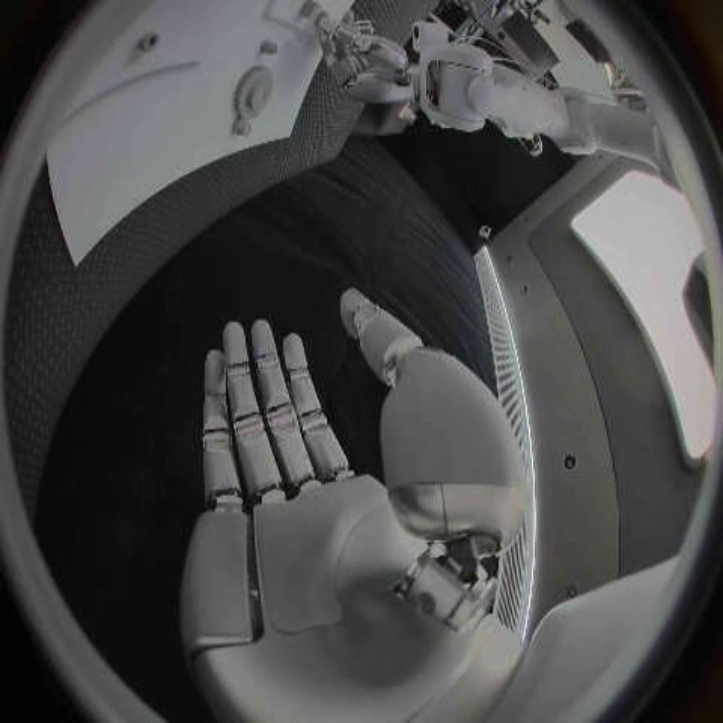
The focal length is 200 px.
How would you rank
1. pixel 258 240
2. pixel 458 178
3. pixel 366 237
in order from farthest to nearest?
pixel 458 178
pixel 366 237
pixel 258 240

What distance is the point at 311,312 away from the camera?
72.7cm

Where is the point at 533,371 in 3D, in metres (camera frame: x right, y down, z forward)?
(1.454, 0.063, 1.269)

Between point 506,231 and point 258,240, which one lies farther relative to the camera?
point 506,231

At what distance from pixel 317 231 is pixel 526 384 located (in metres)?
1.749

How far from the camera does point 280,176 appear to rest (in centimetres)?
38.2

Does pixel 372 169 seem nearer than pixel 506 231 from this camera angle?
Yes

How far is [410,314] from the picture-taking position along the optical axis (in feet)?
3.489

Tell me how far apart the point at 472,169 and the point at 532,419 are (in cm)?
217.8

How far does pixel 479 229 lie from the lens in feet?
7.091

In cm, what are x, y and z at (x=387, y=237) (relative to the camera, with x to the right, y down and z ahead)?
(20.2, -62.7, 117.2)

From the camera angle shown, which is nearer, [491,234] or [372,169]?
[372,169]

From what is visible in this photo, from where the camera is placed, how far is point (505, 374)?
1.411 metres

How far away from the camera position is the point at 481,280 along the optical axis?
2.061 metres

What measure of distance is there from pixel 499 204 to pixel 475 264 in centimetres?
72.2

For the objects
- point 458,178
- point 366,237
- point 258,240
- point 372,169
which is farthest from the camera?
point 458,178

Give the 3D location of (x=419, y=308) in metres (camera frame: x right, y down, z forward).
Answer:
(0.373, -0.252, 1.134)

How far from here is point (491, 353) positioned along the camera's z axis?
61.48 inches

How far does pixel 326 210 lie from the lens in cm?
93.9

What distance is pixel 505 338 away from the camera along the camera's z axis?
1.579 meters

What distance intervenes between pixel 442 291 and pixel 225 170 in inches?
56.27

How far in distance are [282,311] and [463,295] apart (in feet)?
5.052

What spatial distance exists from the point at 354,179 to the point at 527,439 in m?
1.964
